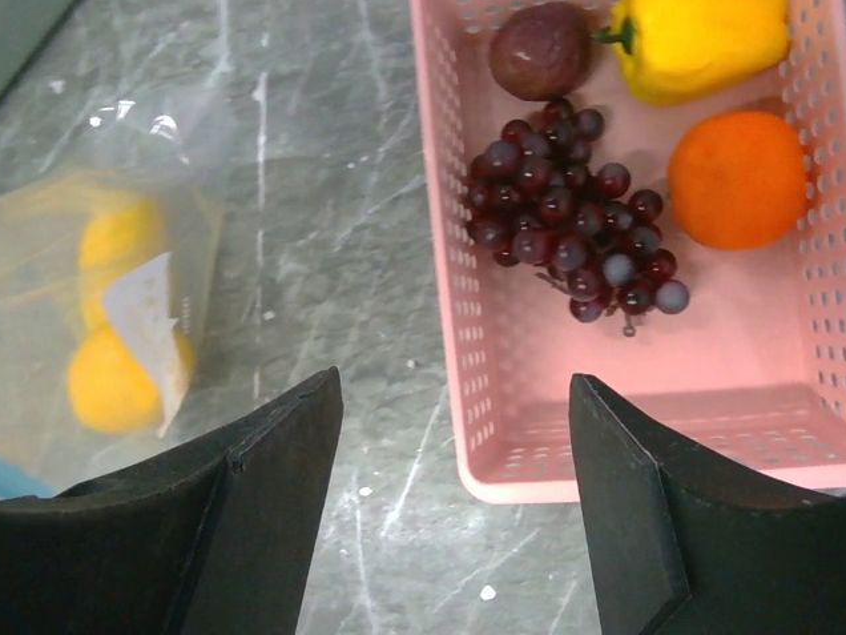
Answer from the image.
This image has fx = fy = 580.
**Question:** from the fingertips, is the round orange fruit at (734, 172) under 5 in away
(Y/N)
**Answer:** N

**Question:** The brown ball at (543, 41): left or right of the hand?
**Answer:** right

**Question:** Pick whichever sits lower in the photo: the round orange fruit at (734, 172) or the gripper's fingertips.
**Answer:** the gripper's fingertips

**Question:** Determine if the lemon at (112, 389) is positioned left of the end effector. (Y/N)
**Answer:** Y

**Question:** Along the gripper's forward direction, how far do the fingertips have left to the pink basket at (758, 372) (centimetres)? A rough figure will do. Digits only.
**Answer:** 12

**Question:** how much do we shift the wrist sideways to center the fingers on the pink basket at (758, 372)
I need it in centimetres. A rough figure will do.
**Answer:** right 18

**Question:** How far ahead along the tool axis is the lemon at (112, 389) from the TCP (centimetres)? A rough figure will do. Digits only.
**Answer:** 10

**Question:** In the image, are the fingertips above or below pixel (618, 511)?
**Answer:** above

